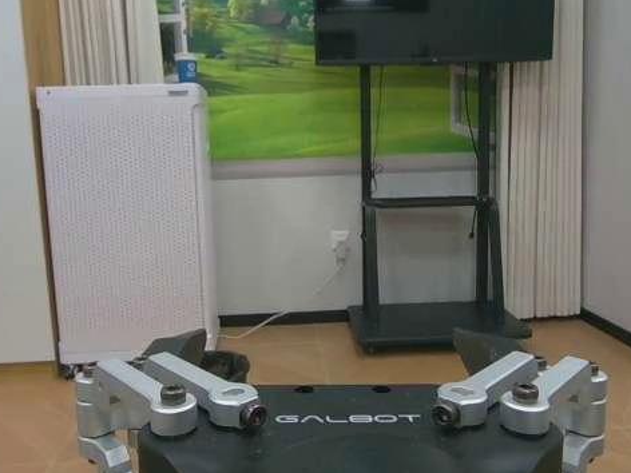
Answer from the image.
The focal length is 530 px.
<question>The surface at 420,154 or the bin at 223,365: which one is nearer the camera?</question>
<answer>bin at 223,365</answer>
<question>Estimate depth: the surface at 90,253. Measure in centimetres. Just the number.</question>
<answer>185.3</answer>
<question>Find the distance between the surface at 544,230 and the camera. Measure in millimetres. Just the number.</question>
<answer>2343</answer>
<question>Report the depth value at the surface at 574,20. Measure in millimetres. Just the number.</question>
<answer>2207</answer>
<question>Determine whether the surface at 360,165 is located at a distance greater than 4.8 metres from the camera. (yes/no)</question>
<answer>No.</answer>
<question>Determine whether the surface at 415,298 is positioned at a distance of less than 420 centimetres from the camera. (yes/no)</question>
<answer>Yes.</answer>
